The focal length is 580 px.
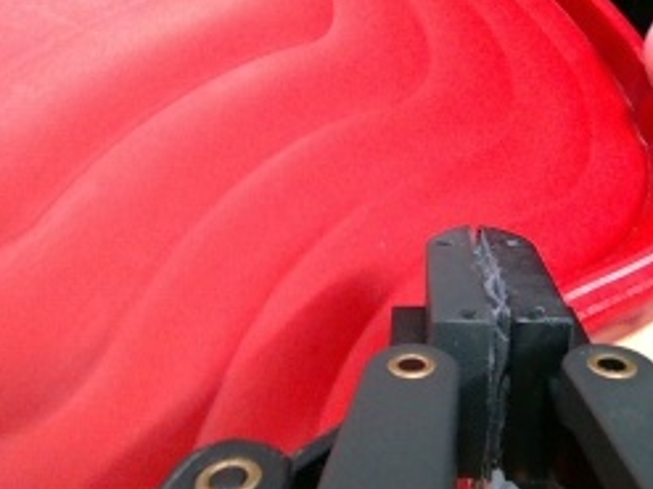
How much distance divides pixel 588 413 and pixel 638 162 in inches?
5.54

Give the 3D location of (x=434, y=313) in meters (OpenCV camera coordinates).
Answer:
(0.015, 0.010, 0.080)

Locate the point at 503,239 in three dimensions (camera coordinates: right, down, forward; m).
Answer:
(0.033, -0.001, 0.105)

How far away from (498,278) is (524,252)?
0.01 metres

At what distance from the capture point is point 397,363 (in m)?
0.07

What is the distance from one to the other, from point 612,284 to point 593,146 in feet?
0.21

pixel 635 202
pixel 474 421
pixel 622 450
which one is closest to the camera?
pixel 622 450

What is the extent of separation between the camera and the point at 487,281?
0.293 feet

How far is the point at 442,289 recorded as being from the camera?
8.7 cm

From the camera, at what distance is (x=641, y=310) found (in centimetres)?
13.2

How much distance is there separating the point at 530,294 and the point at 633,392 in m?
0.02

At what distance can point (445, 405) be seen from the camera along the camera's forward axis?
65mm

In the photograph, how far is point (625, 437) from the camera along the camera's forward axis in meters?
0.06

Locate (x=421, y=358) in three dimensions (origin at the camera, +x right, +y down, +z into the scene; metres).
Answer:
(0.013, 0.015, 0.074)

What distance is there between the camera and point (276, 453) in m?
0.06

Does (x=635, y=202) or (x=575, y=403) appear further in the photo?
(x=635, y=202)

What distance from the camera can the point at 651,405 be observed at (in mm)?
59

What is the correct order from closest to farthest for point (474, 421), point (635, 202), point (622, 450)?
1. point (622, 450)
2. point (474, 421)
3. point (635, 202)

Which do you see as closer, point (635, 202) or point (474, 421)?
point (474, 421)

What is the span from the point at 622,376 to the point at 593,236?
103mm

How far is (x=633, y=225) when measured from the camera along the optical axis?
16.0 centimetres

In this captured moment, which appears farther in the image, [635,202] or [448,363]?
[635,202]

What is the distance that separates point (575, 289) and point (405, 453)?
0.295 ft
